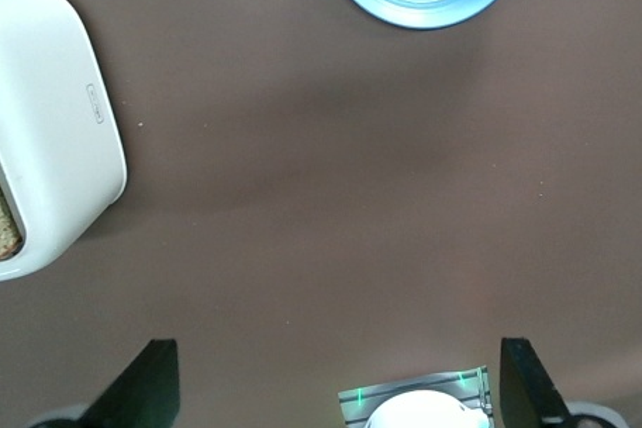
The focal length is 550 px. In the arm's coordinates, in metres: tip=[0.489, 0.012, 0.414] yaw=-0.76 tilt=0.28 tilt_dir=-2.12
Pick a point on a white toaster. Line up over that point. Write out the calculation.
White toaster: pixel (10, 44)
Going straight down, the gripper lands at: (340, 58)
Error right in the picture ≈ -0.242 m
Error up in the picture ≈ 0.049 m
Picture right, in the arm's axes = (cos(yaw), sin(yaw)) = (cos(-0.76), sin(-0.76)) = (0.725, -0.689)
Picture up, in the arm's axes = (-sin(yaw), cos(yaw)) = (0.689, 0.725)
Move = error right · picture right + error up · picture up = -0.242 · (0.725, -0.689) + 0.049 · (0.689, 0.725) = (-0.142, 0.202) m
New position = tip + move = (0.489, 0.012) + (-0.142, 0.202) = (0.347, 0.214) m
Distance to move = √((-0.142)² + 0.202²) = 0.247 m
Lined up before moving (within 0.02 m)? 0.247 ≥ 0.02, so no
